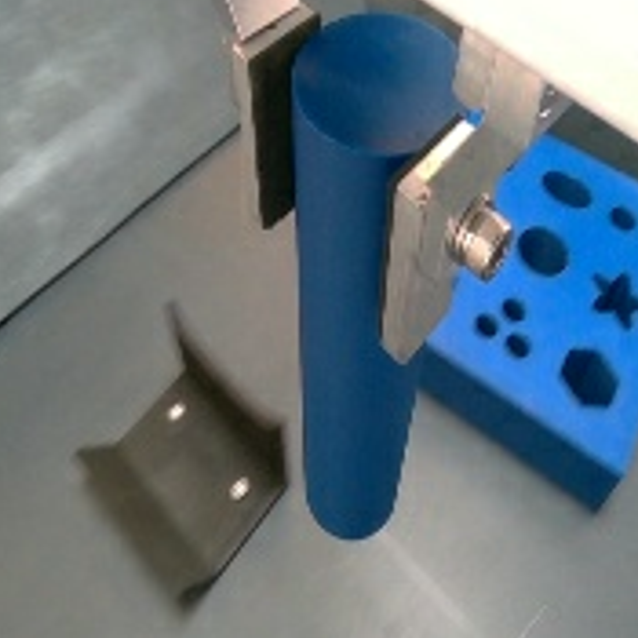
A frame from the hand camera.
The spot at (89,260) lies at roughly 21.7 inches from the camera.
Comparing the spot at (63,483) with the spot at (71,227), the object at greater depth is the spot at (71,227).
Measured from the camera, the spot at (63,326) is 20.2 inches away.
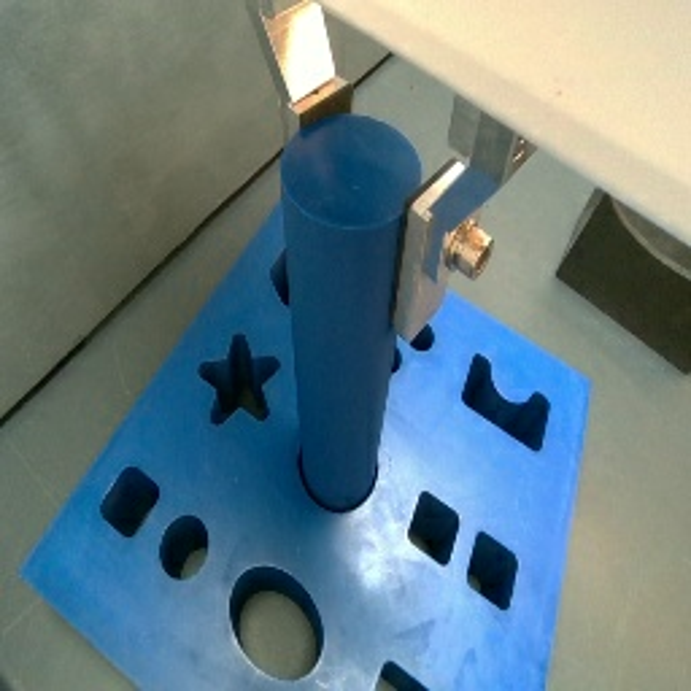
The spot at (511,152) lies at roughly 3.7 inches from the camera.
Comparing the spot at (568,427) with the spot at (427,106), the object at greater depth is the spot at (427,106).
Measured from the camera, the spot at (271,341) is 10.0 inches away.
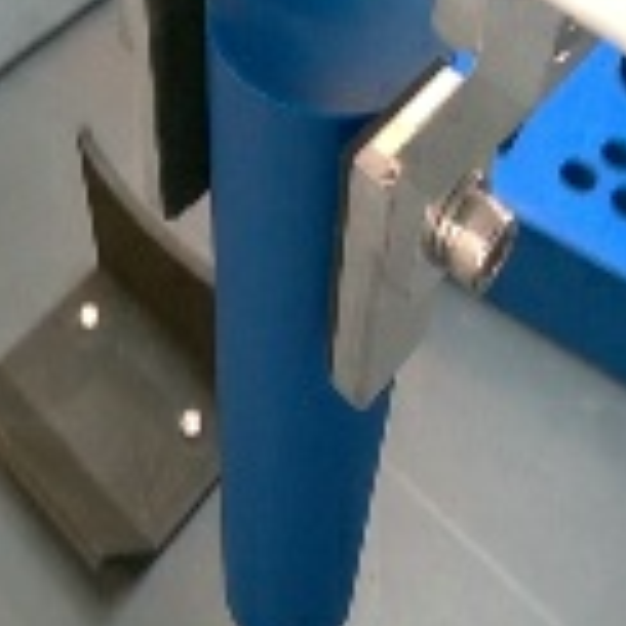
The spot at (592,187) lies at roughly 16.6 inches from the camera.
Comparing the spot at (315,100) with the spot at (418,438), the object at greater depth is the spot at (418,438).
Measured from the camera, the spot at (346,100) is 4.6 inches away.
